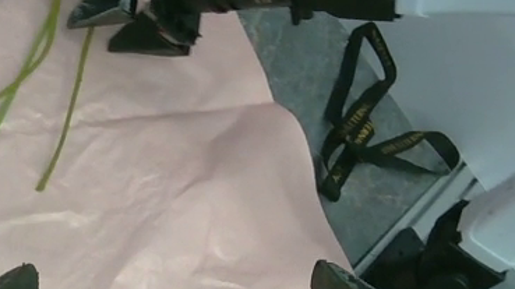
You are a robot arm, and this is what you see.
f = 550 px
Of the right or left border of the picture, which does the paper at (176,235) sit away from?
right
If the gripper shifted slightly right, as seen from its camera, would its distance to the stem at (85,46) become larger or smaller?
larger
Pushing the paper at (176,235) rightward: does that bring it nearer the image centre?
yes
